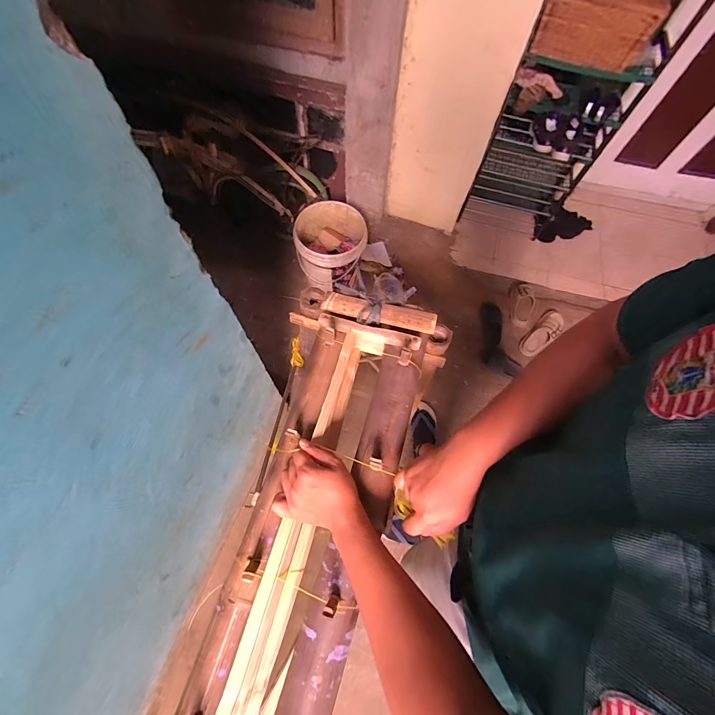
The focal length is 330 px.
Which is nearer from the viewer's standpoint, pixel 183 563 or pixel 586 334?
pixel 586 334

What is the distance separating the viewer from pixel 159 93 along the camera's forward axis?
1277mm

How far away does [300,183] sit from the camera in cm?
147.9

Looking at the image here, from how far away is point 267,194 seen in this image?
5.074ft

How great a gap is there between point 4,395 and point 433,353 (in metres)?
0.623

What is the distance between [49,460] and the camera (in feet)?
1.387

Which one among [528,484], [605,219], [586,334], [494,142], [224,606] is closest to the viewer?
[528,484]

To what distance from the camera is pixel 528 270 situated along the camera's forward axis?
1.863m

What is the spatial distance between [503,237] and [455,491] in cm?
188.7

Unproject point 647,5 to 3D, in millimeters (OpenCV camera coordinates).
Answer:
(989, -1202, 1135)

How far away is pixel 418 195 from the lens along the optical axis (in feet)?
5.639

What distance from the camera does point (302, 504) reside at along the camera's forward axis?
1.540 feet

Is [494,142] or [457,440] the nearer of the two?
[457,440]

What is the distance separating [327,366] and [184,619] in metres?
1.182

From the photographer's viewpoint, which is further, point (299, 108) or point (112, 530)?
point (299, 108)

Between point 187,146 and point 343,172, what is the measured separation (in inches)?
26.95

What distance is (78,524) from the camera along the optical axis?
51.2 centimetres

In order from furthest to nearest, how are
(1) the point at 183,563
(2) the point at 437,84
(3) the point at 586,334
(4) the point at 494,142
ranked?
(4) the point at 494,142 → (2) the point at 437,84 → (1) the point at 183,563 → (3) the point at 586,334

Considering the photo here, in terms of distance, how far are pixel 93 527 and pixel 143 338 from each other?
33.1 cm

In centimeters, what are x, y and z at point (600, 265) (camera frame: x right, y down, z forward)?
(143.3, -54.4, 196.1)

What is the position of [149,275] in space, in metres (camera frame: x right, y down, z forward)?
(-0.291, -0.115, 0.466)

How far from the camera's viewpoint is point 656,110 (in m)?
1.579

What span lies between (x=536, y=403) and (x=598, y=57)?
67.74 inches
